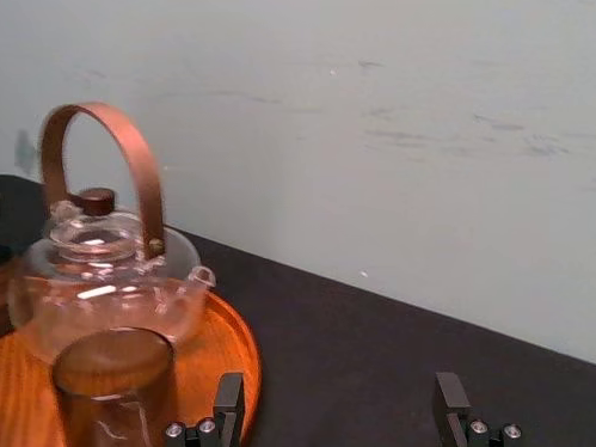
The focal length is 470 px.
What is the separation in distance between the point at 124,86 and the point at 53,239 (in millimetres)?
339

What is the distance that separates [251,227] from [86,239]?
239 mm

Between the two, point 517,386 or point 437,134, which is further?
point 437,134

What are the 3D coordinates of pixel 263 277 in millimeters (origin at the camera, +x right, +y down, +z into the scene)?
(-36, 58, 500)

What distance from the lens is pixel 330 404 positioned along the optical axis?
0.321 metres

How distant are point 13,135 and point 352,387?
0.747 metres

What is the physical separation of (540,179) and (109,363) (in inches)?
13.58

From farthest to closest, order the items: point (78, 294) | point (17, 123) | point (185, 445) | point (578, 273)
point (17, 123) → point (578, 273) → point (78, 294) → point (185, 445)

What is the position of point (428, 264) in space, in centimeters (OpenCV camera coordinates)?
(12.4, 3.9, 44.1)

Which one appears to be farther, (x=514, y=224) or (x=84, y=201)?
(x=514, y=224)

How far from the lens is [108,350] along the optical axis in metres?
0.297

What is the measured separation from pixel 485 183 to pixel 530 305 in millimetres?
114

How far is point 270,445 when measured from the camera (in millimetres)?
286

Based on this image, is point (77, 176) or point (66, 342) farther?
point (77, 176)

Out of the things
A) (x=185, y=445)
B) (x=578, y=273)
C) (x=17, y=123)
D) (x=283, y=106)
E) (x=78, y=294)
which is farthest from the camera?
(x=17, y=123)

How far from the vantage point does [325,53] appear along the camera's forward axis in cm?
45.1

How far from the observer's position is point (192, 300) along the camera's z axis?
334mm

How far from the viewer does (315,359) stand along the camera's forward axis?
36.9 centimetres

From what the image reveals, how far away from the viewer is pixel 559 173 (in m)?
0.361

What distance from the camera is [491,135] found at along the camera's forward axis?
38.3 centimetres

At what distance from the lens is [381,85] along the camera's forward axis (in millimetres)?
427

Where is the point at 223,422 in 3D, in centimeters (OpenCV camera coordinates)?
(-2.5, 6.7, 15.6)

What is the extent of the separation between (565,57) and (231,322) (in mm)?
332
